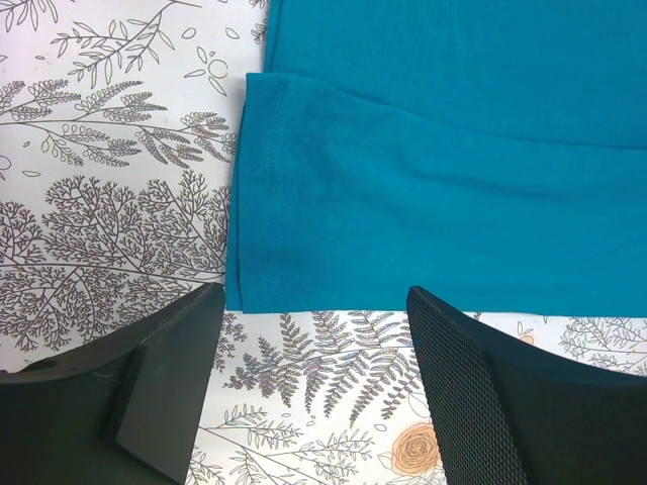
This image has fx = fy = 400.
Q1. What is the distance between the camera and the floral covering at x=101, y=202?
A1. Maybe 17 centimetres.

Q2. the depth at the surface at x=384, y=138?
A2. 20 centimetres.

Q3. Estimate the distance between the camera and the surface at x=183, y=154.
A3. The surface at x=183, y=154 sits about 18 centimetres away.

Q4. Find the depth of the surface at x=506, y=415.
A4. About 7 centimetres.

